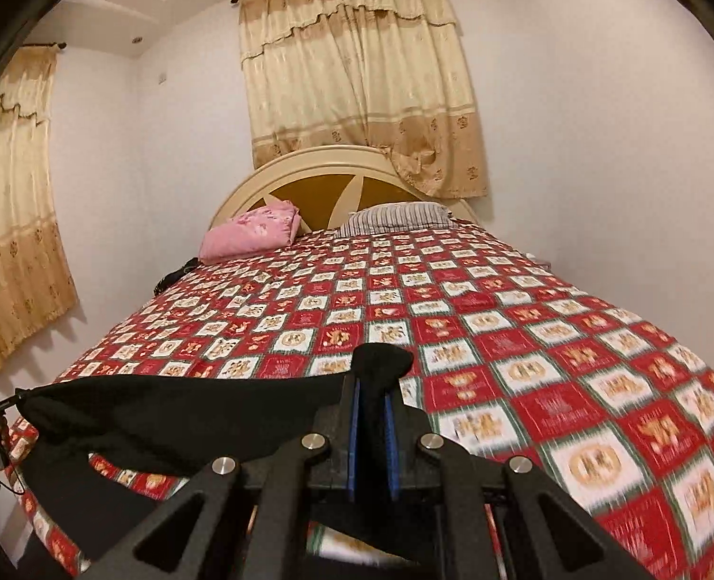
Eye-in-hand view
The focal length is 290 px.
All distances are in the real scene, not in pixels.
Question: From point (353,110), how far is point (589,479)? No need to be exact. Use a full sentence.
Answer: A string stretched from point (353,110) to point (589,479) would measure 194 centimeters.

Question: Looking at this photo, what's the depth of point (540,420)? No need to be exact. Use a full sentence.
Answer: The camera sees point (540,420) at a depth of 23 centimeters.

Question: Is point (589,479) nearer the camera than point (521,108), or is it the reverse? Use a full sentence.
Answer: Between point (589,479) and point (521,108), the one closer to the camera is point (589,479).

Question: Looking at this photo, what's the depth of point (171,163)? No need to be exact. Use a full sentence.
Answer: The camera depth at point (171,163) is 177 centimeters.

Question: Please tell me the depth of point (458,275) as seen from the camera. No need to be exact. Use a full sentence.
Answer: The distance from the camera to point (458,275) is 76 centimeters.

